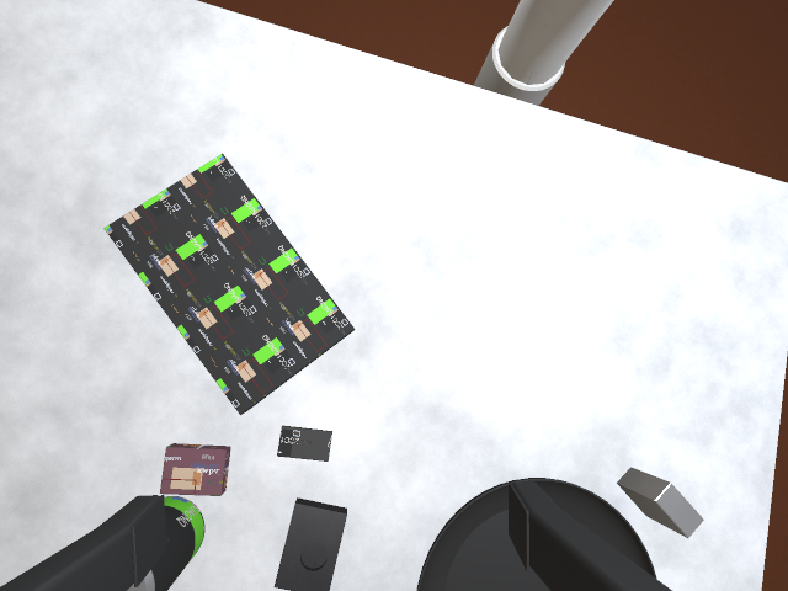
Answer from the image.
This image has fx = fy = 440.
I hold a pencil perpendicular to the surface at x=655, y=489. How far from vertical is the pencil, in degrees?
89

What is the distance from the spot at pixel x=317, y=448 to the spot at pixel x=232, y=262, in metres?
0.21

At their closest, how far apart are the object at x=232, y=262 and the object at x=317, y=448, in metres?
0.03

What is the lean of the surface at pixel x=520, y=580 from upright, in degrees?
90

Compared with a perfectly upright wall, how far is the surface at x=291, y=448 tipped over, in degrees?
90

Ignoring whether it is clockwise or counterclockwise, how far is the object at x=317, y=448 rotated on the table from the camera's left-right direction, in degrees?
7

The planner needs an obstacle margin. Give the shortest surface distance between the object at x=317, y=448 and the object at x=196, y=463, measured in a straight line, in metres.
0.05

